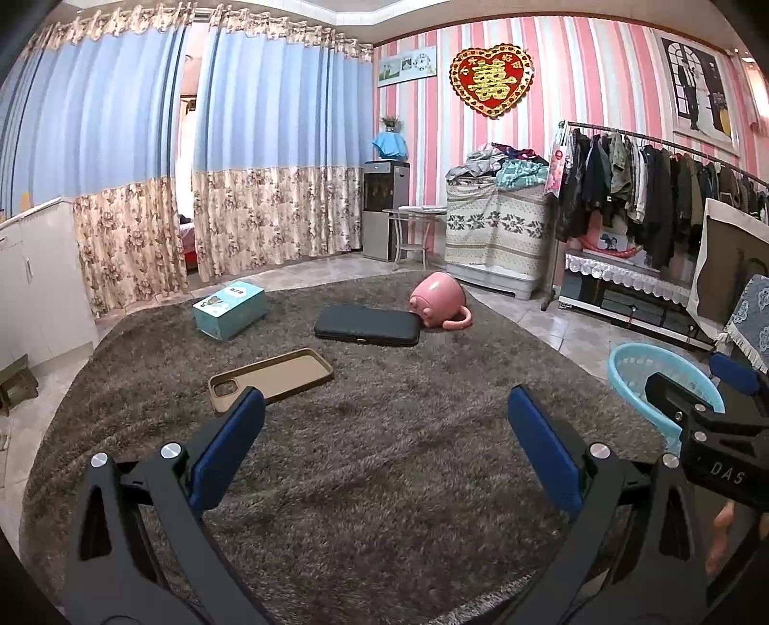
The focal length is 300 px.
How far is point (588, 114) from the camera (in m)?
1.570
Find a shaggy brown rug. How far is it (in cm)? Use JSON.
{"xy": [385, 493], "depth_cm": 19.7}
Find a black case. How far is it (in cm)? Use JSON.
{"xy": [348, 322], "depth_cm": 45.1}
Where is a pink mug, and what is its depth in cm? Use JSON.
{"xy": [436, 300], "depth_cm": 45.2}
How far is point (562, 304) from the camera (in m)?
1.909
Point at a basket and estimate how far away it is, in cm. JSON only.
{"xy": [631, 361], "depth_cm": 39.5}
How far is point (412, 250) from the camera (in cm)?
283.7
